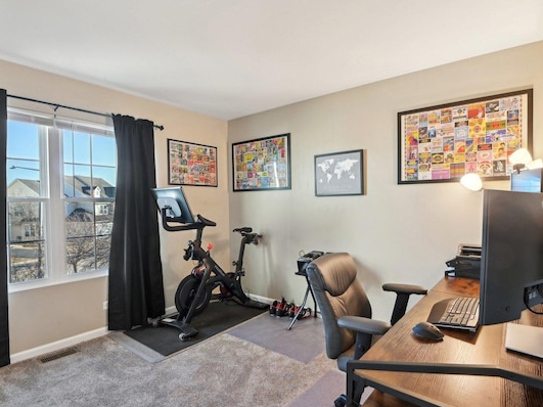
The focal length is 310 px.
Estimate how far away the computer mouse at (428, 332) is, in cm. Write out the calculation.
Edges: (412, 330), (444, 334)
True size ≈ 12.0 cm
Apparent size = √((444 - 412)² + (334 - 330)²) = 32 px
Distance = focal length × true size / apparent size = 310 × 12.0 / 32 = 116.2 cm
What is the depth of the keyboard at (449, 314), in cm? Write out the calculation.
Edges: (426, 320), (479, 320)
True size ≈ 23.3 cm
Apparent size = 479 - 426 = 53 px
Distance = focal length × true size / apparent size = 310 × 23.3 / 53 = 136.3 cm
